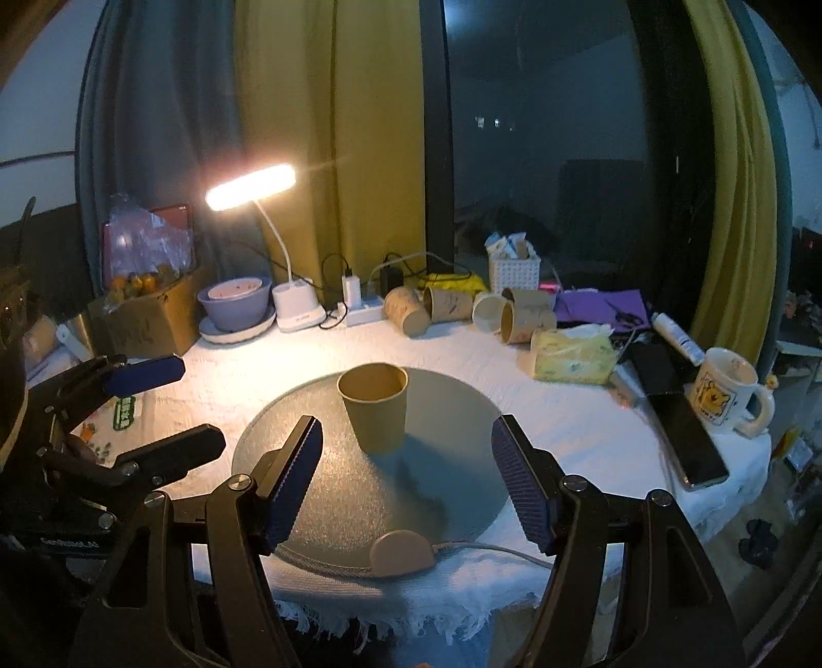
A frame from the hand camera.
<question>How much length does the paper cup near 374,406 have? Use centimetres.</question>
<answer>9.6</answer>
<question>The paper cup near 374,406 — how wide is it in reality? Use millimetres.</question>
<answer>58</answer>
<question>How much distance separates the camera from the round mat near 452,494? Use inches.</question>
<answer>10.6</answer>
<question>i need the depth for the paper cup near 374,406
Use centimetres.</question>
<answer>27.9</answer>
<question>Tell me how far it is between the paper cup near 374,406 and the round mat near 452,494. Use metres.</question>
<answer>0.110</answer>
